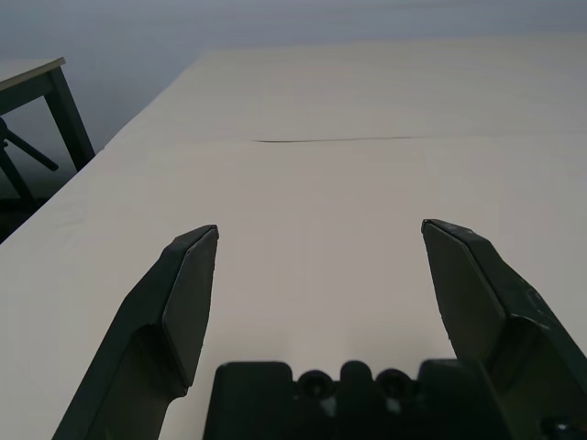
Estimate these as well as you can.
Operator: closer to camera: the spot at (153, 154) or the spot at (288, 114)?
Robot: the spot at (153, 154)
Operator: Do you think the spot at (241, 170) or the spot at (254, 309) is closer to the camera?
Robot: the spot at (254, 309)
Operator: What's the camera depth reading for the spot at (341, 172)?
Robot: approx. 13.1 inches
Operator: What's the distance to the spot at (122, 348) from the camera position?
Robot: approx. 2.8 inches
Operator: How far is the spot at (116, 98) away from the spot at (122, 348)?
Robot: approx. 46.1 inches
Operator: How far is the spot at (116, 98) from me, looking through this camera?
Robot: approx. 41.8 inches
